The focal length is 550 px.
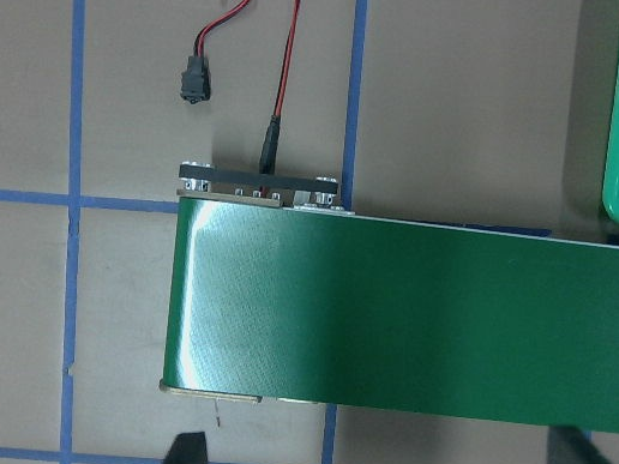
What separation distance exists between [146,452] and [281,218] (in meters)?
0.285

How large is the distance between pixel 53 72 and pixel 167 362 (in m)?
0.282

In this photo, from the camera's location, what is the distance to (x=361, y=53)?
1.647 feet

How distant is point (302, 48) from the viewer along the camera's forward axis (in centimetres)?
50.3

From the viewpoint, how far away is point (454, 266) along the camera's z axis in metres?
0.437

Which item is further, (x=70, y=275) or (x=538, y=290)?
(x=70, y=275)

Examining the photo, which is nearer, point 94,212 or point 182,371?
point 182,371

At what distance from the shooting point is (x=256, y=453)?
542 mm

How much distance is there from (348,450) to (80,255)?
0.316 m

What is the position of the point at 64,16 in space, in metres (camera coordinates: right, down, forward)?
(-0.219, -0.193, 0.505)

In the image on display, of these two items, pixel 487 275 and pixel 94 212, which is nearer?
pixel 487 275

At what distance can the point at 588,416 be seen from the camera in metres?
0.447

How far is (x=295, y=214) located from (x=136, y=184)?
17.2 cm

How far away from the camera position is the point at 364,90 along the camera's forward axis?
505mm

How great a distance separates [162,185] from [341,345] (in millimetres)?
222

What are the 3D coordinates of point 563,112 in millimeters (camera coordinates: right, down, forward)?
(230, -109, 495)

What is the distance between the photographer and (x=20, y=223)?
0.525m

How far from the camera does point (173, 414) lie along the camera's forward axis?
54.1cm

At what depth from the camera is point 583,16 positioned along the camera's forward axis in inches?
19.39

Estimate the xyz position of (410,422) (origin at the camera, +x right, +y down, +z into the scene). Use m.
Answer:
(0.099, 0.186, 0.535)

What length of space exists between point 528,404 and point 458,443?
0.110 metres
